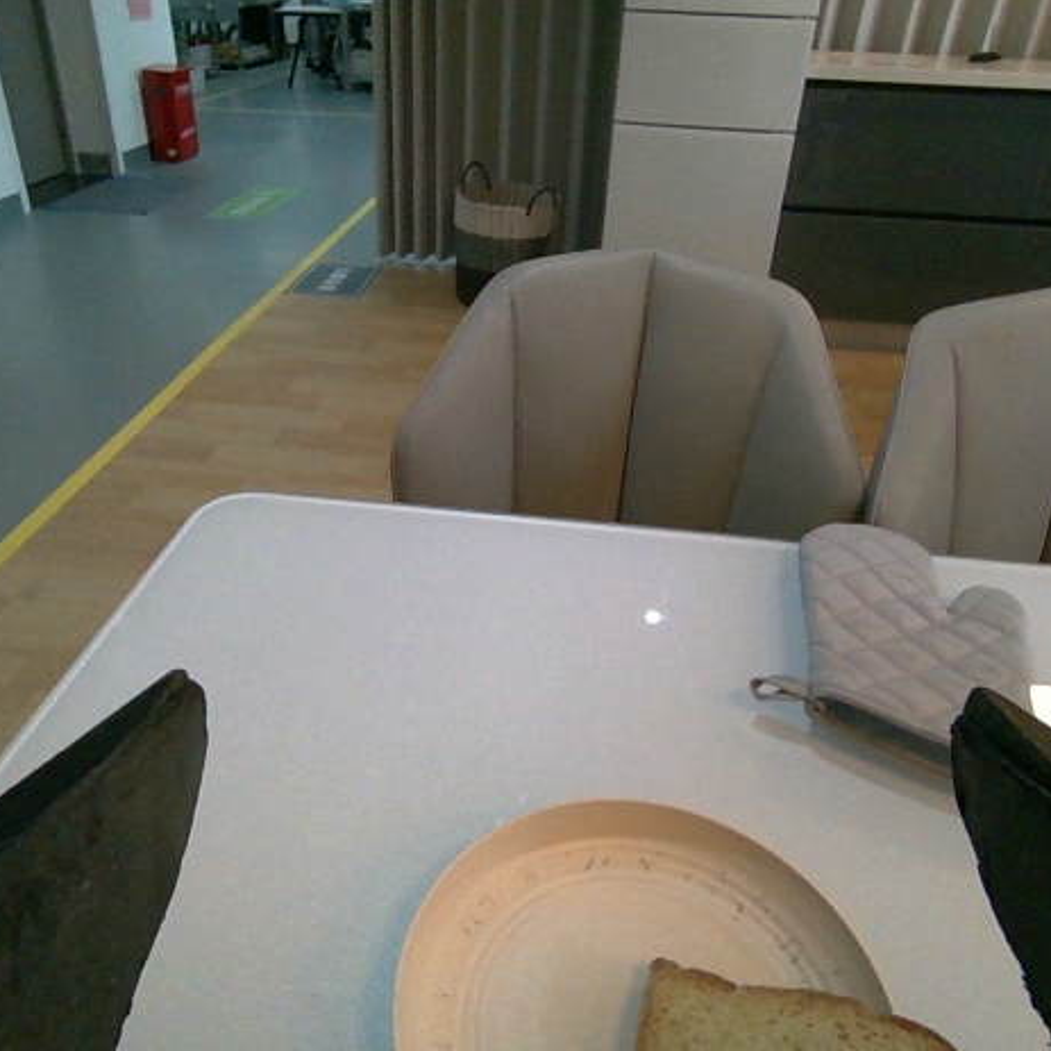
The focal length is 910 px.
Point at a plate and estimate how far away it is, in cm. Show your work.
Pixel: (561, 927)
Endpoints: (412, 926), (845, 926)
Size in the image = 845 - 412 = 433 px
True size: about 20.9 cm
Distance = focal length * true size / size in the image = 910 * 20.9 / 433 = 43.9 cm
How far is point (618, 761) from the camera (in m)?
0.571
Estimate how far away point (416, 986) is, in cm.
41.7
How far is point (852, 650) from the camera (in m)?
0.610
